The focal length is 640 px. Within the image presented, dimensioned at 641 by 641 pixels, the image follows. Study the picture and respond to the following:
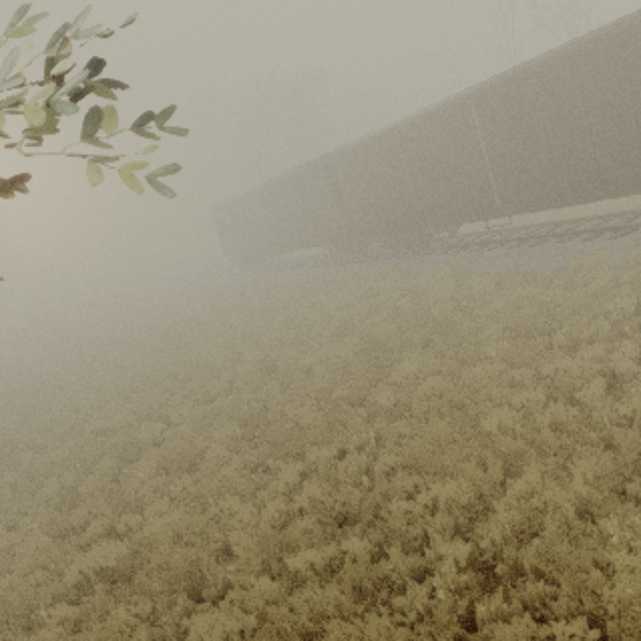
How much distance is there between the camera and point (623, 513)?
21.2 feet

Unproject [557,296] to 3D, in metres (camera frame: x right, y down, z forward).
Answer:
(5.26, -0.49, 13.97)

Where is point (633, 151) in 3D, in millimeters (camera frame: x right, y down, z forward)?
(7382, -3895, 15064)

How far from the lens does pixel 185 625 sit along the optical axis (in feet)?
24.2

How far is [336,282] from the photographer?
27.3 m

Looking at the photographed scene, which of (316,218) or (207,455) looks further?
(316,218)

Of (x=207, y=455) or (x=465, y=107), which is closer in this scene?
(x=207, y=455)

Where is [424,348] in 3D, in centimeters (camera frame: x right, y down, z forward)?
(240, 68, 1444)

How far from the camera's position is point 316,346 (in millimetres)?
18331

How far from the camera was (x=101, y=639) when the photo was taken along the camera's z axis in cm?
745

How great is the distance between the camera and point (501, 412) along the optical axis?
9.15 meters

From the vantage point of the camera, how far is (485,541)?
655cm

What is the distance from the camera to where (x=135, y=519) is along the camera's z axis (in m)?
11.0

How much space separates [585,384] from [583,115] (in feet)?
29.1

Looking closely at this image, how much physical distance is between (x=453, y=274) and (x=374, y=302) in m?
2.75

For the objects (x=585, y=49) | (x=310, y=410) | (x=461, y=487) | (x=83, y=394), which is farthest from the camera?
(x=83, y=394)

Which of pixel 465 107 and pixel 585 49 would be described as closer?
pixel 585 49

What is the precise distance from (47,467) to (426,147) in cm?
1502

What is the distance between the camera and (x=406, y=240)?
2627 cm

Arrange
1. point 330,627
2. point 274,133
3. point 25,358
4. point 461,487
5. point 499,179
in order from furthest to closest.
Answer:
point 274,133 → point 25,358 → point 499,179 → point 461,487 → point 330,627

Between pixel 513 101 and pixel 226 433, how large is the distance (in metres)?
11.8
